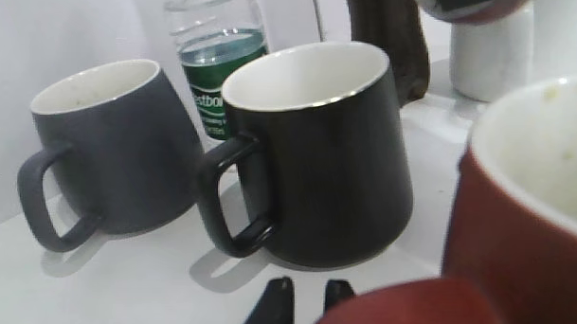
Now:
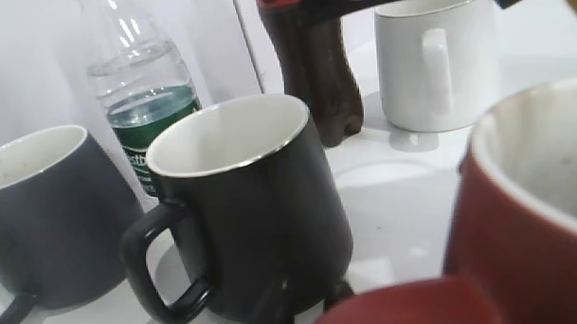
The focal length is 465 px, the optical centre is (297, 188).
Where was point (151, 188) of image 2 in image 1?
[213, 129]
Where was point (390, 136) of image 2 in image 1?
[456, 105]
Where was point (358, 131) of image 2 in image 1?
[422, 96]
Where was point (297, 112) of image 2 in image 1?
[378, 60]
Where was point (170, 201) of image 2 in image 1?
[243, 134]
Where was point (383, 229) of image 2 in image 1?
[443, 193]
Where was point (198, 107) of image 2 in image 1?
[267, 52]
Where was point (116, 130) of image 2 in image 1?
[186, 68]
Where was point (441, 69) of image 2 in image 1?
[524, 35]
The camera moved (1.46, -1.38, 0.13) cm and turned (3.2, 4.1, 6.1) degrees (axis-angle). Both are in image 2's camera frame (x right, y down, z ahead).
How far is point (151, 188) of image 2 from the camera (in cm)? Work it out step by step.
Match in image 1: (213, 129)
Lens distortion: small
With the camera's turn undone = (213, 129) rotated by (-3.2, -4.1, -6.1) degrees = (174, 166)
Shift in x = 174 - 151 = 23 px
Pixels from centre = 174 - 297 = -123 px
Depth = (focal length * move right - pixels from centre * move ahead) / shift = (465 * 1.46 - (-123) * 0.13) / 23 = (678.9 - (-15.99)) / 23 = 694.89 / 23 = 30.2 cm
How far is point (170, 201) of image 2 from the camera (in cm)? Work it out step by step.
Match in image 1: (243, 134)
Lens distortion: small
With the camera's turn undone = (243, 134) rotated by (-3.2, -4.1, -6.1) degrees = (205, 168)
Shift in x = 205 - 170 = 35 px
Pixels from centre = 205 - 297 = -92 px
Depth = (focal length * move right - pixels from centre * move ahead) / shift = (465 * 1.46 - (-92) * 0.13) / 35 = (678.9 - (-11.96)) / 35 = 690.86 / 35 = 19.7 cm
